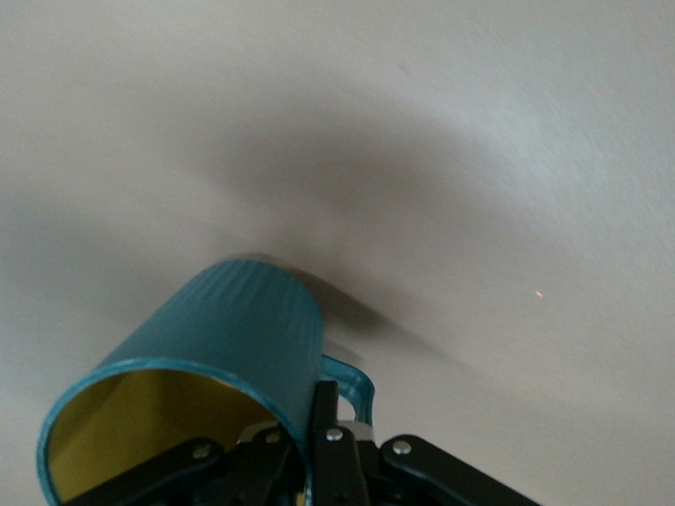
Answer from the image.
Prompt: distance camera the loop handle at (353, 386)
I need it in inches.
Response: That's 7.6 inches.

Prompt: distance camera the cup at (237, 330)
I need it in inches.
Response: That's 5.3 inches.

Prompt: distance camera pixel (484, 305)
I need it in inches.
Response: That's 7.4 inches.

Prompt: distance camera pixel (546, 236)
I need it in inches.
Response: That's 6.9 inches.

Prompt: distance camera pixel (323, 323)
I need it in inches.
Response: That's 8.0 inches.

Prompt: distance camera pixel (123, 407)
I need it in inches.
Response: That's 6.6 inches.

